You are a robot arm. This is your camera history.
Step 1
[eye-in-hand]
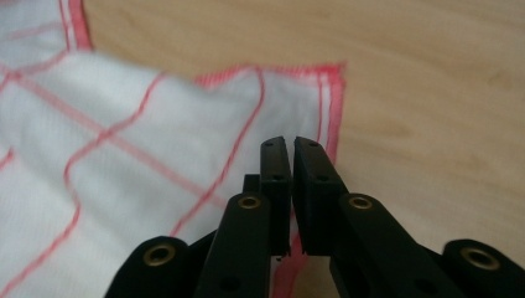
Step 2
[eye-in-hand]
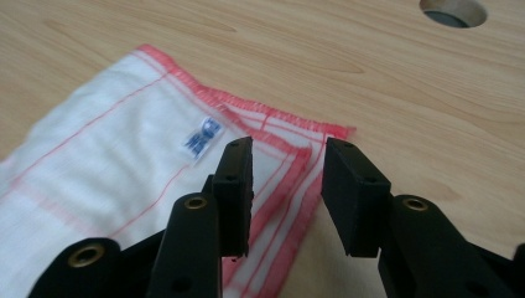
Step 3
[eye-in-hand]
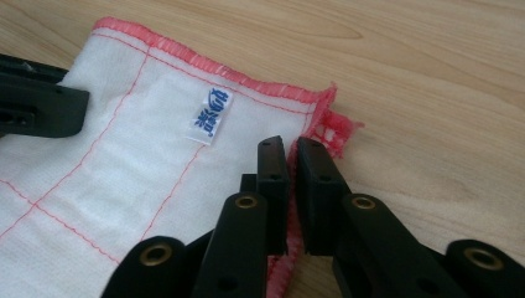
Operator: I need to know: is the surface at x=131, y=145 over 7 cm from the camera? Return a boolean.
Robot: true
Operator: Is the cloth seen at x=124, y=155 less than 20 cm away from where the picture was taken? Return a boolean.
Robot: true
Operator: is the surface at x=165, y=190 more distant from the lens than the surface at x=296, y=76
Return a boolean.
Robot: false
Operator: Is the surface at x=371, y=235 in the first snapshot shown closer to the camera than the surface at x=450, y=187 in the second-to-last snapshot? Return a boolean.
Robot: true
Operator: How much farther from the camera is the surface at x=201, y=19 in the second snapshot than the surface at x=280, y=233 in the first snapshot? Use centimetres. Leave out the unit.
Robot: 13.5
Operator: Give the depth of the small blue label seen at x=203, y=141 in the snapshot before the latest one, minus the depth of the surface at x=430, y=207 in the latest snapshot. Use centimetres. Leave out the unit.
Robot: 4.5
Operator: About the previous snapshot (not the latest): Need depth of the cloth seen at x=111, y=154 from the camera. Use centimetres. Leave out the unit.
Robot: 14.8
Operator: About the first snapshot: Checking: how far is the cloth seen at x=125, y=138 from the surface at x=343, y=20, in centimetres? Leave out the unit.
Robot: 14.9
